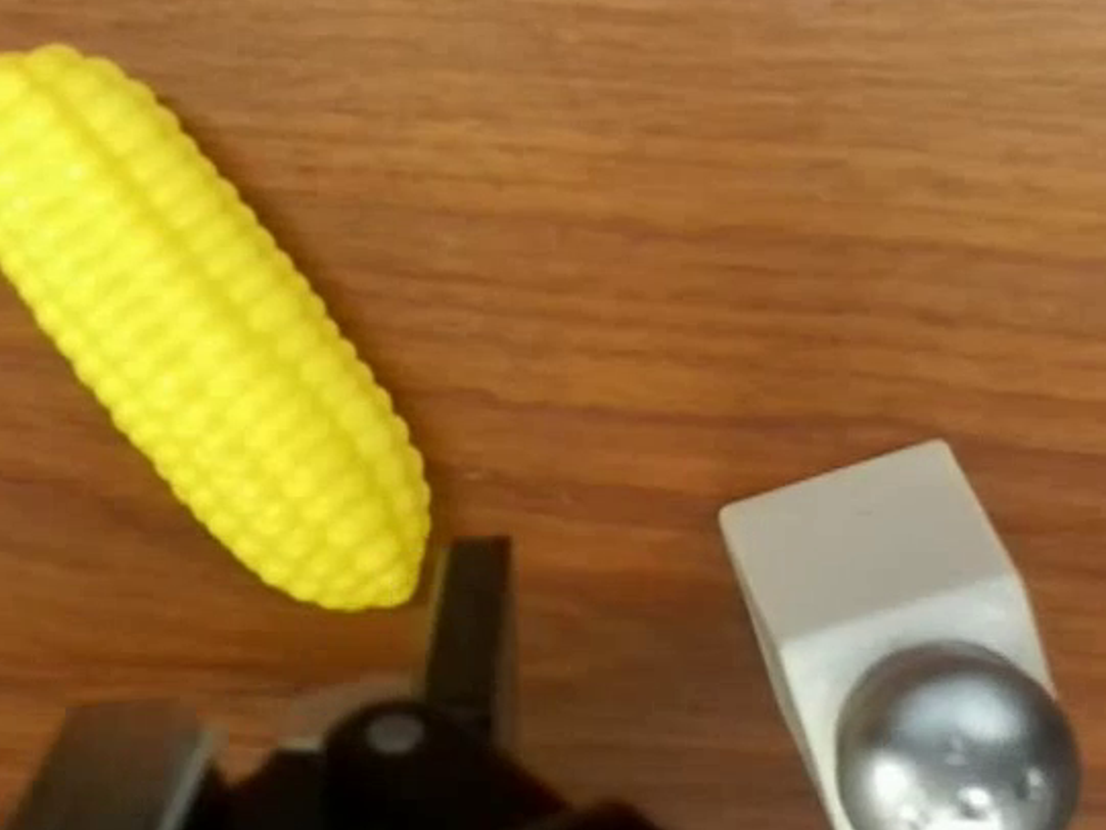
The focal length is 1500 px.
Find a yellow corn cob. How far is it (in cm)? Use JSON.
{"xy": [193, 336], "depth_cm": 19.8}
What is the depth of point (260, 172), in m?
0.237
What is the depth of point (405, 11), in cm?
23.2
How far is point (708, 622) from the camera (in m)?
0.251
